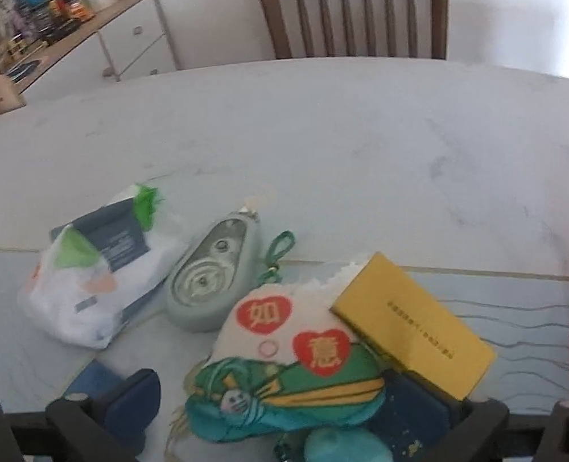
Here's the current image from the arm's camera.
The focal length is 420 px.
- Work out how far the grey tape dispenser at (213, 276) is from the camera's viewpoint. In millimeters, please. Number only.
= 236
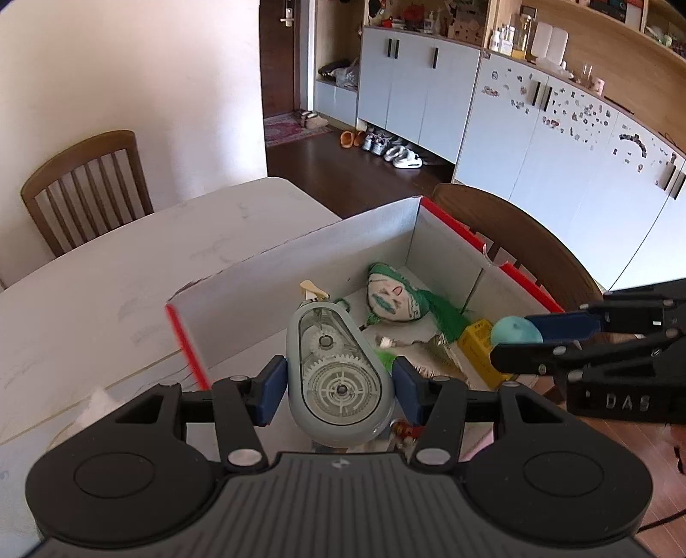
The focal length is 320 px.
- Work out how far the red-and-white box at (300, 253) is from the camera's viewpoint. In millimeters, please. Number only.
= 303
